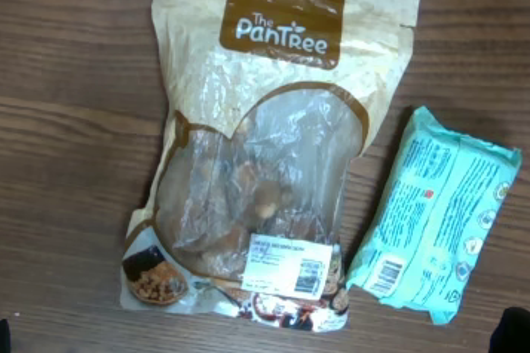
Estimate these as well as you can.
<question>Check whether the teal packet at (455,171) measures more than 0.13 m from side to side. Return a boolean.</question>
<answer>False</answer>
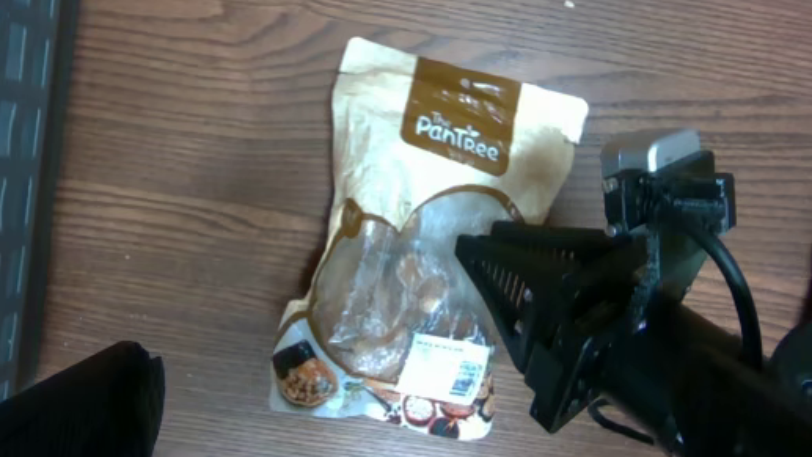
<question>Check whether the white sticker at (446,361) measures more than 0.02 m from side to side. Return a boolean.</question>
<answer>True</answer>
